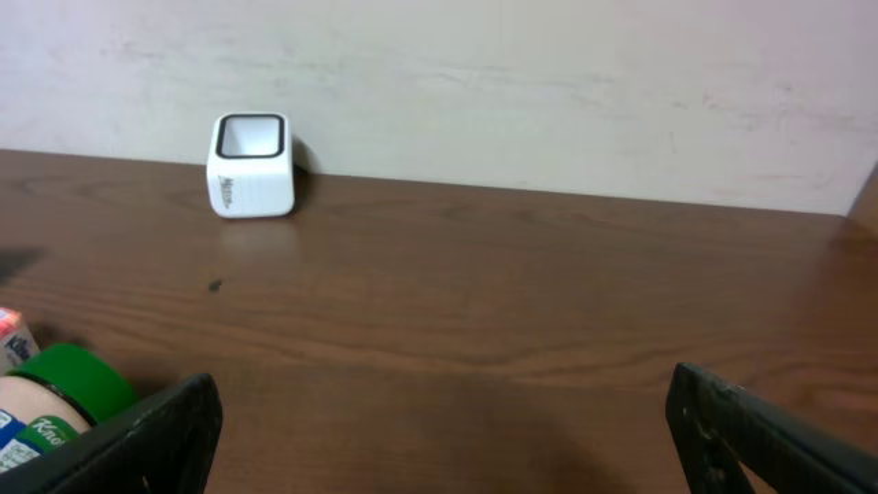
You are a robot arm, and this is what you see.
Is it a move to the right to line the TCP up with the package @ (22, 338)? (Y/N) N
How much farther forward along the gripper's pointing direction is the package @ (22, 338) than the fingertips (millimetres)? 151
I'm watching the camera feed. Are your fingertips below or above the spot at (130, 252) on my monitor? below
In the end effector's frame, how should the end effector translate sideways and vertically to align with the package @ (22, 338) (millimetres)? left: 256, down: 95
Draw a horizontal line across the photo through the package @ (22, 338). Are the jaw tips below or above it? below
